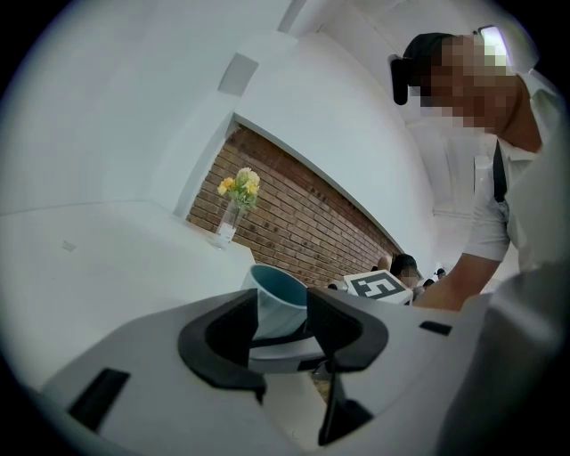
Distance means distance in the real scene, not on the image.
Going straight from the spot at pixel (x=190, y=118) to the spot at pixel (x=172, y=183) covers 0.345m.
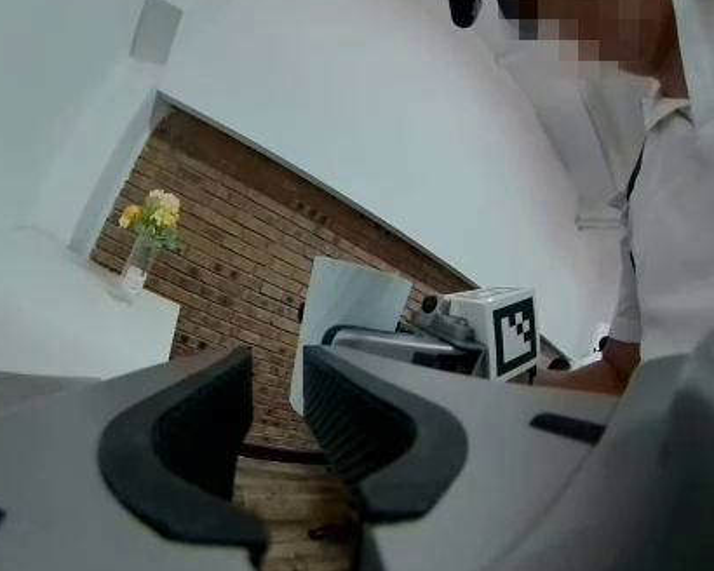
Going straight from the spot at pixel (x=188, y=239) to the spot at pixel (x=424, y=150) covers 1.207m.
